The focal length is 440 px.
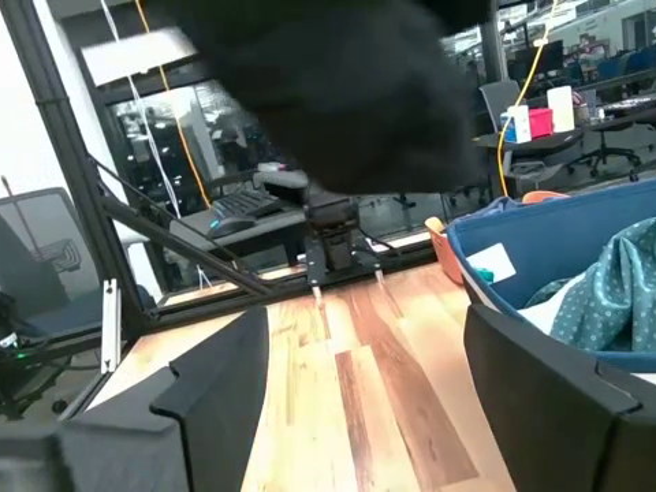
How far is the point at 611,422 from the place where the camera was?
0.06 m

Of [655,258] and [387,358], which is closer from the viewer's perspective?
[655,258]

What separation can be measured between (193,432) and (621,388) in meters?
0.06

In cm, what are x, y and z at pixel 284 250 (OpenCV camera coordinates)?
(-11.1, 1.2, 114.9)

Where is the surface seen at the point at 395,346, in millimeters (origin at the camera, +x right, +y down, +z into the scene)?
(80, 118, 522)

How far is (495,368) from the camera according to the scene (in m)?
0.09

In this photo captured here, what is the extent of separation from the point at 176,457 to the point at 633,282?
33.2 cm

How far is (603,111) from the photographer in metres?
2.45

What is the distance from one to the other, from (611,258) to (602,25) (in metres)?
4.02

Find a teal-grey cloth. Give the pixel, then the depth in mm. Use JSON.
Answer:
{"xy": [652, 289], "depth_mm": 292}

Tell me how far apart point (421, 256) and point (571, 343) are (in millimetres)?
456

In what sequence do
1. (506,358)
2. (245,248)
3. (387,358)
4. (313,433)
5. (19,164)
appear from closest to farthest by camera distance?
(506,358) < (313,433) < (387,358) < (245,248) < (19,164)

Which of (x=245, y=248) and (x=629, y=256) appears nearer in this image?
(x=629, y=256)

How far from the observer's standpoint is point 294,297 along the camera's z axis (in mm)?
761

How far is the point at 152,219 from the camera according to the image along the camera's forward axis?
0.79 meters

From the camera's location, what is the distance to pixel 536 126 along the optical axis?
2.43 metres

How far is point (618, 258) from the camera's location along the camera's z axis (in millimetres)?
312

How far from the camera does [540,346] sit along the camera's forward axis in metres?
0.08
